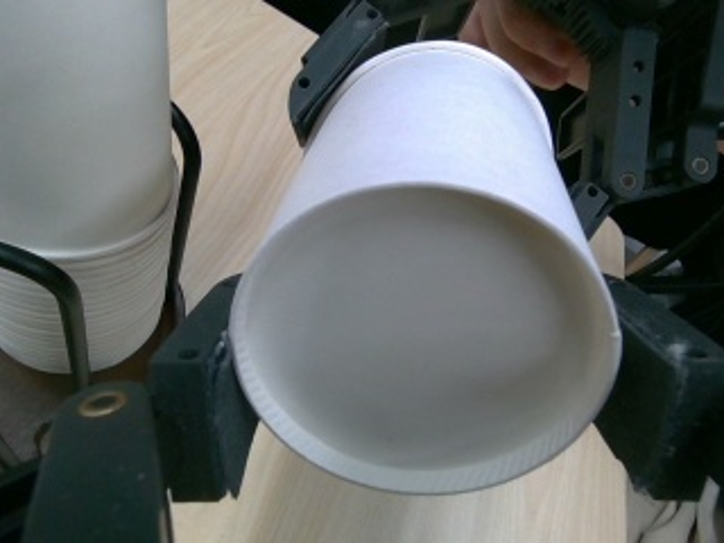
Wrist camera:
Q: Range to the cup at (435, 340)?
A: Around 0.077 m
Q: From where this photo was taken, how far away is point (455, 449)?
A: Around 0.084 m
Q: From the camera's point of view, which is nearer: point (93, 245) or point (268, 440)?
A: Point (93, 245)
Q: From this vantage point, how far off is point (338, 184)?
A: Around 0.070 m
